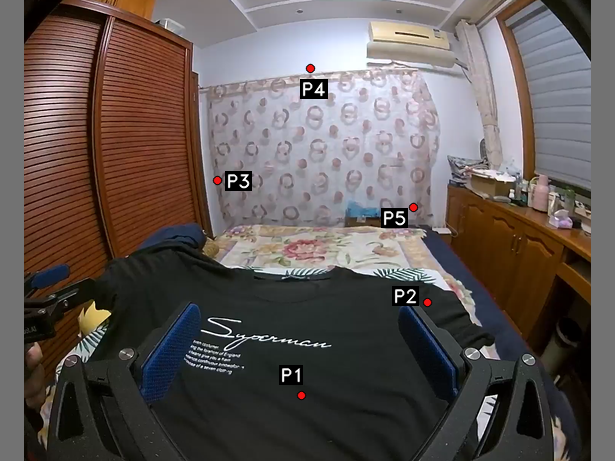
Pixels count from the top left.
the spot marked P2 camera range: 34 centimetres
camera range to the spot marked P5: 199 centimetres
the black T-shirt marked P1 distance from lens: 21 centimetres
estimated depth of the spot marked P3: 223 centimetres
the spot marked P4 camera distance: 179 centimetres
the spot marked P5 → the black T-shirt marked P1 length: 207 centimetres
